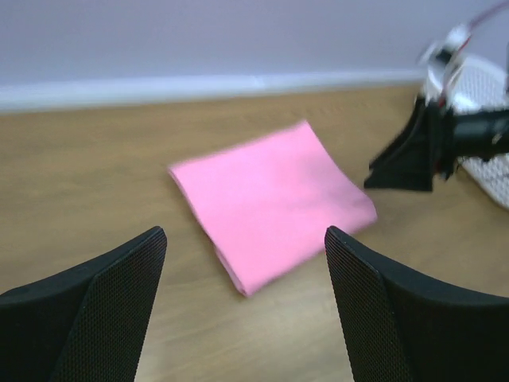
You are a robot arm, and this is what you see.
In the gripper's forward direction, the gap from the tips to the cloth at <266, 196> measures 20.0 cm.
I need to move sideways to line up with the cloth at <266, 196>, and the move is 2.0 cm right.
